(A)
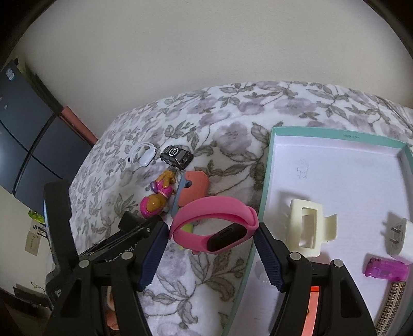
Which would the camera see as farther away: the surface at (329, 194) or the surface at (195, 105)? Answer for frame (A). the surface at (195, 105)
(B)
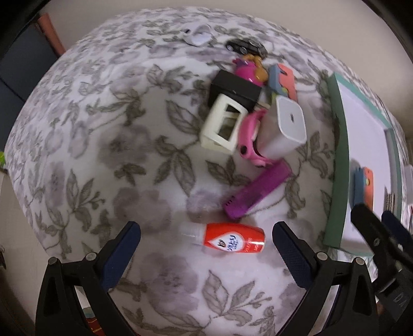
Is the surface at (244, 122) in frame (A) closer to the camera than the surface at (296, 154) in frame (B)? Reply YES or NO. NO
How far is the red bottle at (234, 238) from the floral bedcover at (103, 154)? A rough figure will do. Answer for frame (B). 17 centimeters
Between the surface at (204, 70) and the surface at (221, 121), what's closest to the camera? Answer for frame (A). the surface at (221, 121)
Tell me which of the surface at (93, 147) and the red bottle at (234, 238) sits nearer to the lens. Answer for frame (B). the red bottle at (234, 238)
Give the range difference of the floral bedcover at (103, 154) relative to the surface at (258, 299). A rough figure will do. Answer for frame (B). 3 centimeters
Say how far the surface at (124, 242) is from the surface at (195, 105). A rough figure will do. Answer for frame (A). 34 centimeters
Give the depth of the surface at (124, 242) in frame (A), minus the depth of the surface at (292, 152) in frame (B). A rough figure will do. -4 centimeters
